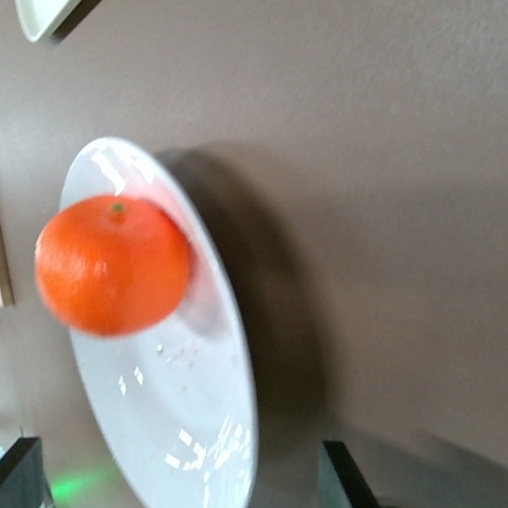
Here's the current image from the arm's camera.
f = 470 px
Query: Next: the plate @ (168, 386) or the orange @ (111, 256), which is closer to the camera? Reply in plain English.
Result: From the camera's viewpoint, the closer of the plate @ (168, 386) and the orange @ (111, 256) is the orange.
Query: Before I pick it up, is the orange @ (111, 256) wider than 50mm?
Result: yes
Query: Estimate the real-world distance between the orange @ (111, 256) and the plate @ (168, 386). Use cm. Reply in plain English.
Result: Going straight from the orange @ (111, 256) to the plate @ (168, 386) covers 11.0cm.
